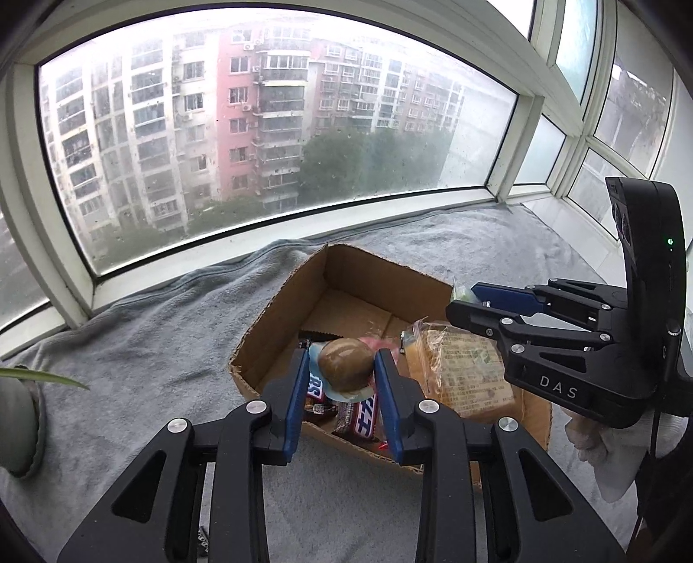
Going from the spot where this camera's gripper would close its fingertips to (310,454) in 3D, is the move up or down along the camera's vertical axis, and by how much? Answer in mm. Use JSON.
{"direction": "down", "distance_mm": 97}

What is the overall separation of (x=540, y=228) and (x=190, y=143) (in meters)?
0.766

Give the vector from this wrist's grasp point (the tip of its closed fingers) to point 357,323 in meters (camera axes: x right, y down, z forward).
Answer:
(0.017, 0.002, 0.141)

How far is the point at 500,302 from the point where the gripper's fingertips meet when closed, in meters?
0.124

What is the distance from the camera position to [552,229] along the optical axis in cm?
57.7

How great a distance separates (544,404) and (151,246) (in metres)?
0.452

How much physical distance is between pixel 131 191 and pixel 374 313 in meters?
0.302

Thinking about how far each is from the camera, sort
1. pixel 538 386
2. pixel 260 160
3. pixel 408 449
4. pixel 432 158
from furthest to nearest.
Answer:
pixel 432 158, pixel 260 160, pixel 538 386, pixel 408 449

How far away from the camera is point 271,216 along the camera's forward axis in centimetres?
34.5

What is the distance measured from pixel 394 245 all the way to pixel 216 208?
0.825 ft

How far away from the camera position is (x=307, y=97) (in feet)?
0.819

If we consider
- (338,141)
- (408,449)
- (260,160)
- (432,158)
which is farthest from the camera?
(432,158)

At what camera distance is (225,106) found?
0.209 meters

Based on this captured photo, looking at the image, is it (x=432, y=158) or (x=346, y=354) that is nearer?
(x=346, y=354)

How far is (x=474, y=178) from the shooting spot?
551 millimetres

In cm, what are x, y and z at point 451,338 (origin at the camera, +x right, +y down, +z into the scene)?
(8.5, 3.9, 19.2)

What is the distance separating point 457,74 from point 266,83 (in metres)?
0.323

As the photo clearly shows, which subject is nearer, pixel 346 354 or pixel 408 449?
pixel 408 449

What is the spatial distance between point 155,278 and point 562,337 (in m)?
0.369

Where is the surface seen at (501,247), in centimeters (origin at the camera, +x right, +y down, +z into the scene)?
(30.4, -7.7, 43.7)

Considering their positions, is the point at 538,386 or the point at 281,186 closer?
the point at 538,386

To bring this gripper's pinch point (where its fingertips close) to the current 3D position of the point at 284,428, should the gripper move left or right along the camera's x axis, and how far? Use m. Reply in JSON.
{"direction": "left", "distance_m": 0.017}

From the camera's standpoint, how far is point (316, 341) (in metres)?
0.235

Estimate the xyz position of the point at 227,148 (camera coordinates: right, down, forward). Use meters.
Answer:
(-0.127, -0.154, 0.246)

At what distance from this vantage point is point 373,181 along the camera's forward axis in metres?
0.400

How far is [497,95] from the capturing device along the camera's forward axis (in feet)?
1.238

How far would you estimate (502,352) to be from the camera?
11.5cm
